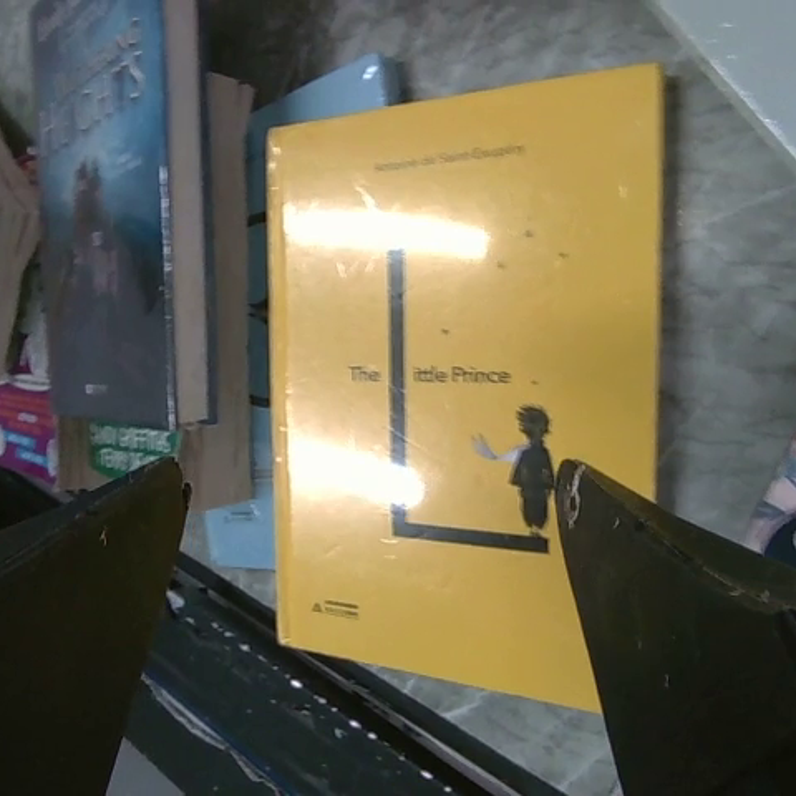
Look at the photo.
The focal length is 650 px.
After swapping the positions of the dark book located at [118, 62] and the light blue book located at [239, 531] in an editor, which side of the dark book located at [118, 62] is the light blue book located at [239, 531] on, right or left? left
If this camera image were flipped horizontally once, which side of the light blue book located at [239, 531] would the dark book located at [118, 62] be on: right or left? right
